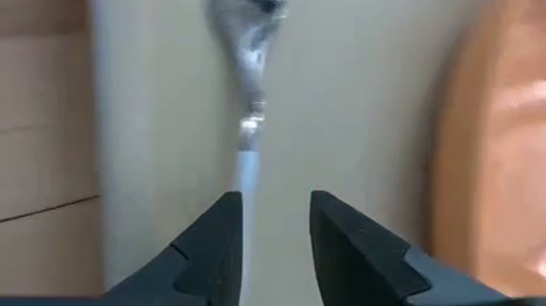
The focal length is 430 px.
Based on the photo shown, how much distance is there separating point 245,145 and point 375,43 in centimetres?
7.1

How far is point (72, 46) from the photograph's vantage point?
0.324ft

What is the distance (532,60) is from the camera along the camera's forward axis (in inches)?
8.63

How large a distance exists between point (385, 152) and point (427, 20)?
0.061 meters

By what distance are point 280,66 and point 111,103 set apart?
0.056 metres

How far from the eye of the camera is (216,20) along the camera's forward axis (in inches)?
4.69

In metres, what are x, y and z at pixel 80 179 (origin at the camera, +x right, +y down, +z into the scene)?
(-0.048, 0.007, 0.102)

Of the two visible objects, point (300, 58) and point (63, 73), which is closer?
point (63, 73)

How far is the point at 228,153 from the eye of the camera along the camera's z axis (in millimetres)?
125

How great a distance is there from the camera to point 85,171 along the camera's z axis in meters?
0.103

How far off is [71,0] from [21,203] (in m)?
0.050

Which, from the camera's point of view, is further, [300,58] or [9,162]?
[300,58]

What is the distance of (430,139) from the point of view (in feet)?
0.617

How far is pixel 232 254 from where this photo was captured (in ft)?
0.250

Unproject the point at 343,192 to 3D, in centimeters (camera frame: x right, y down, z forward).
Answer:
(2.6, 1.4, 15.8)

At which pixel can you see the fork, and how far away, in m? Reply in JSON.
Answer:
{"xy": [253, 5], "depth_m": 0.125}

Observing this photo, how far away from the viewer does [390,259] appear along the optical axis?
0.235 feet

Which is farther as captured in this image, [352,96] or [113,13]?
[352,96]
